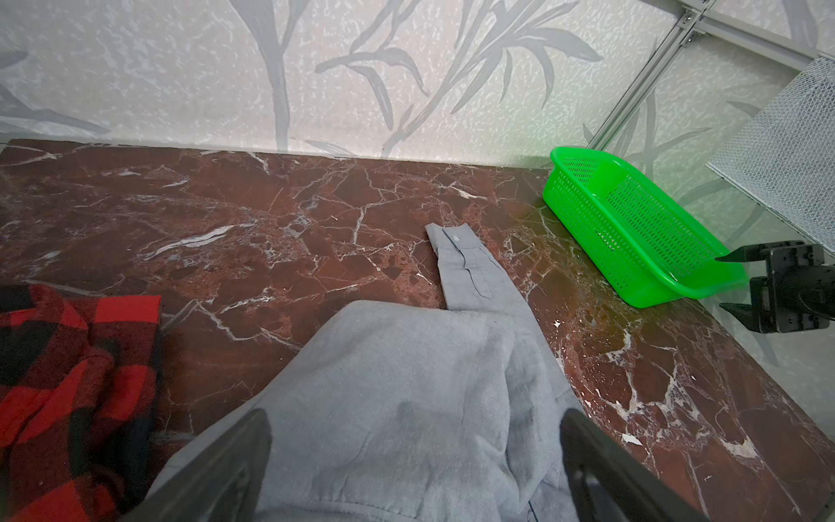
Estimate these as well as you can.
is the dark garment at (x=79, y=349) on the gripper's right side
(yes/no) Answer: no
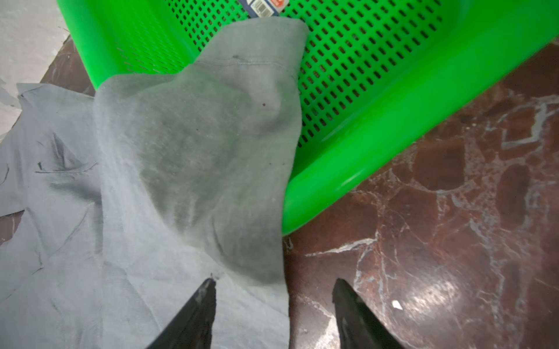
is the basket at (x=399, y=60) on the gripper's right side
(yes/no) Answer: yes
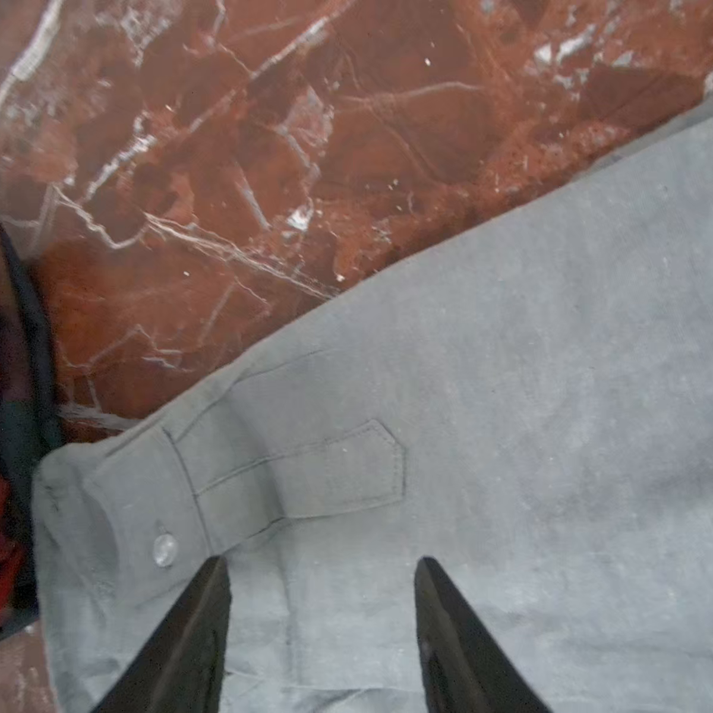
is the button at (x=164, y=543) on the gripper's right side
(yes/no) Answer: no
